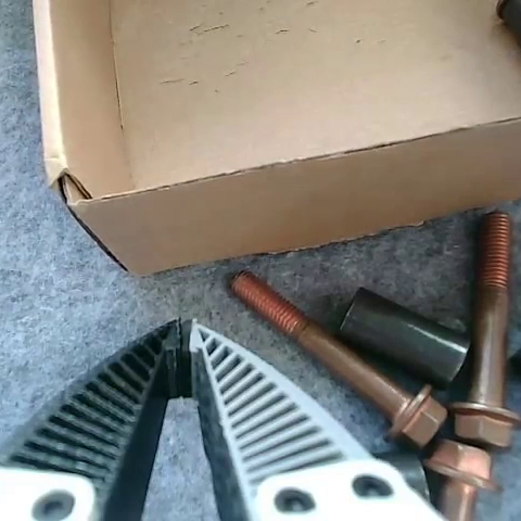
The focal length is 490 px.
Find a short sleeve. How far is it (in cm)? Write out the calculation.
Position in the image: (402, 334)
Endpoints: (393, 361), (417, 313)
Apparent size = sqrt((417 - 393)^2 + (361 - 313)^2) = 54 px
Actual size ≈ 1.5 cm
Depth = focal length * actual size / apparent size = 490 * 1.5 / 54 = 13.6 cm
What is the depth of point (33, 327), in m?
0.166
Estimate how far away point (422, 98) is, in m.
0.173
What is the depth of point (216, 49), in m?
0.191
